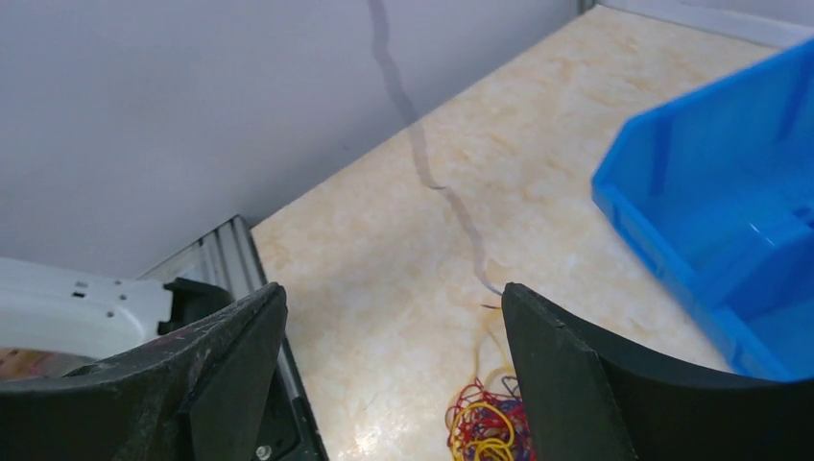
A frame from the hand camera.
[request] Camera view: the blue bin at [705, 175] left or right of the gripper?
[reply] Right.
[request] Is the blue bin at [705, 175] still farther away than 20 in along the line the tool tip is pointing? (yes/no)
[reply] No.
